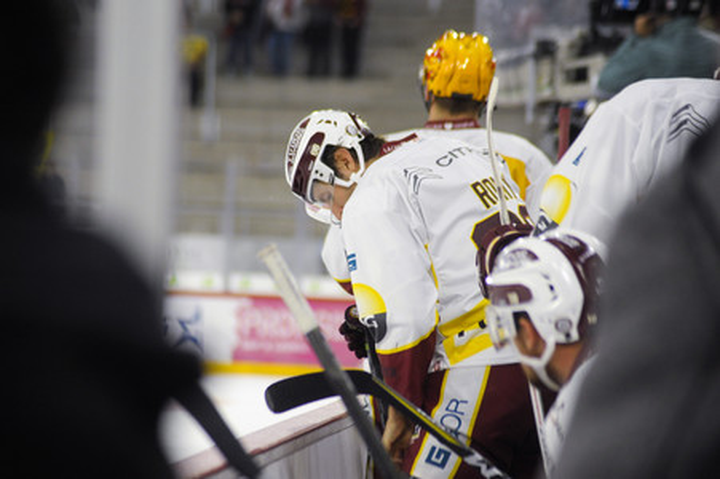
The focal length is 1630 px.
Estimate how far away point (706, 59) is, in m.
5.534
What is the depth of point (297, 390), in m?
3.698
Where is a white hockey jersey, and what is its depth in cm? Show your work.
Location: (425, 256)
Endpoints: (415, 399), (428, 141)
Span in the image = sqrt((428 - 415)^2 + (399 - 141)^2) = 258 px
Physical span ≈ 79.3 cm
Distance from the camera = focal length * physical span / span in the image = 1630 * 79.3 / 258 = 501.0 cm
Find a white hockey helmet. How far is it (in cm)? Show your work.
Location: (546, 291)
Endpoints: (519, 355), (578, 232)
Span in the image = sqrt((578 - 519)^2 + (355 - 232)^2) = 136 px
Physical span ≈ 31.3 cm
Distance from the camera = focal length * physical span / span in the image = 1630 * 31.3 / 136 = 375.1 cm
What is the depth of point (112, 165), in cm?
345.4
